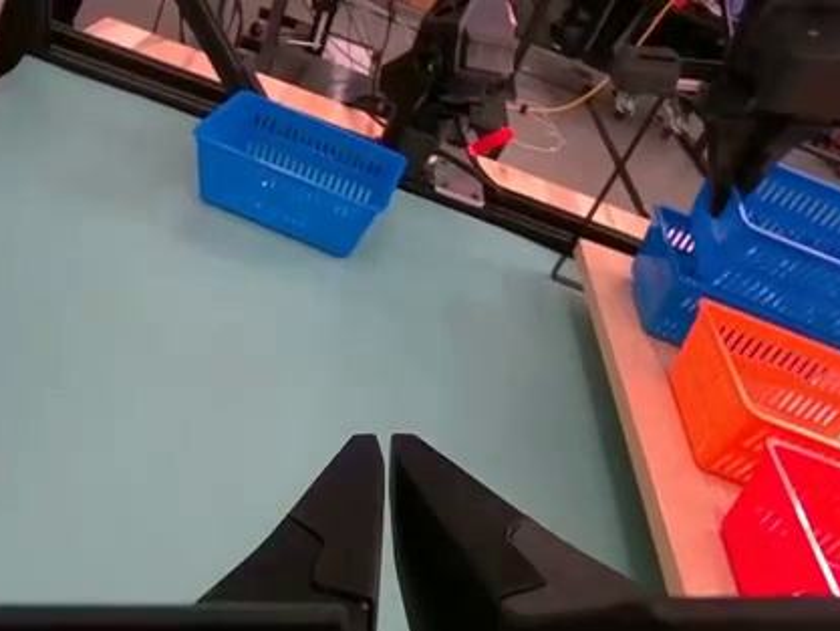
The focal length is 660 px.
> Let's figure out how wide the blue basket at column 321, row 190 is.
14.5 cm
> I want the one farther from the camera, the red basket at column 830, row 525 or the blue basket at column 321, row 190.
the blue basket
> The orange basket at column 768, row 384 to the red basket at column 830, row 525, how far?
12.7 cm
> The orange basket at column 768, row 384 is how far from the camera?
44.0 cm
